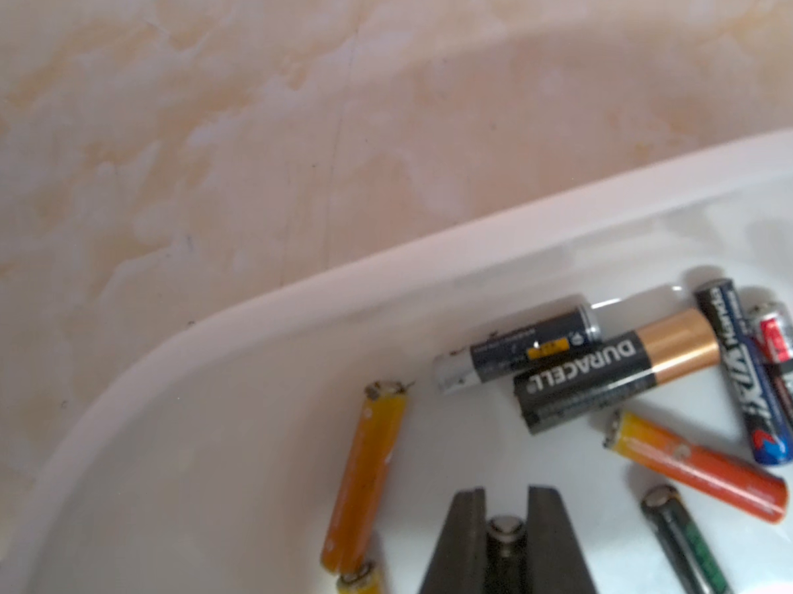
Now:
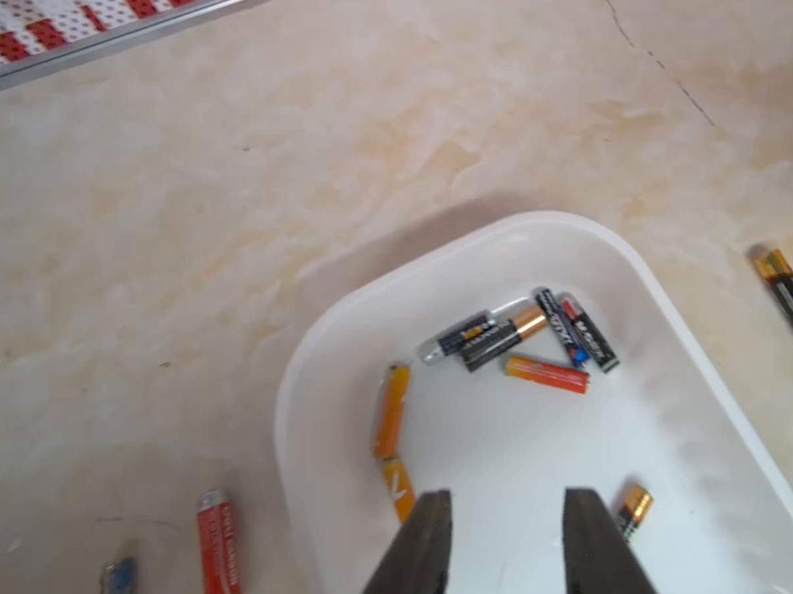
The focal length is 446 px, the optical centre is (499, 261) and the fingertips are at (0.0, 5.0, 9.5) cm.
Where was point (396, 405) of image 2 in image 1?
[373, 471]
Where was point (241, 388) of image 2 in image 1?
[83, 353]
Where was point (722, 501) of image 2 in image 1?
out of view
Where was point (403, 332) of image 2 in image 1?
[410, 330]
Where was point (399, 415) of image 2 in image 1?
[377, 490]
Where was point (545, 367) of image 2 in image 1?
[698, 454]
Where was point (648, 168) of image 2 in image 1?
out of view
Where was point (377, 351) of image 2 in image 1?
[354, 356]
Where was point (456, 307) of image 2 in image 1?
[525, 290]
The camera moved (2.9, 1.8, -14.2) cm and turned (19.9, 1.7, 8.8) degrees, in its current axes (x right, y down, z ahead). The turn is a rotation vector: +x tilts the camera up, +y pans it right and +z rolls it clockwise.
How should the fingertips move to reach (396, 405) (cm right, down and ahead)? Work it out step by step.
Same point in image 1: (373, 471)
Lens distortion: small
Corrected for the turn = (373, 471) rotated by (-19.9, -1.7, -8.8) degrees = (377, 738)
Disparity in y = 738 - 405 = 333 px
Pixels from centre = 738 - 261 = 477 px
Depth = (focal length * move down - pixels from centre * move ahead) / disparity = (446 * 1.8 - 477 * (-14.2)) / 333 = (802.8 - (-6773.4)) / 333 = 7576.2 / 333 = 22.8 cm
Right of the camera ~ -5.3 cm
Down from the camera ~ 6.9 cm
From the fingertips = (right, down, depth) - fingertips = (-5.3, 6.9, 22.8) - (0.0, 5.0, 9.5) = (-5.3, 1.9, 13.3) cm
Would closing now pinch that exact spot? no
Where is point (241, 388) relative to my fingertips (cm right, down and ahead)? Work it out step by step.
Same point in image 1: (83, 353)
Lens distortion: small
Corrected for the turn = (83, 353) rotated by (-19.9, -1.7, -8.8) degrees = (13, 625)
Disparity in y = 625 - 388 = 237 px
Pixels from centre = 625 - 261 = 364 px
Depth = (focal length * move down - pixels from centre * move ahead) / disparity = (446 * 1.8 - 364 * (-14.2)) / 237 = (802.8 - (-5168.8)) / 237 = 5971.6 / 237 = 25.2 cm
Right of the camera ~ -14.6 cm
Down from the camera ~ 6.7 cm
From the fingertips = (right, down, depth) - fingertips = (-14.6, 6.7, 25.2) - (0.0, 5.0, 9.5) = (-14.6, 1.7, 15.7) cm
Would closing now pinch that exact spot? no
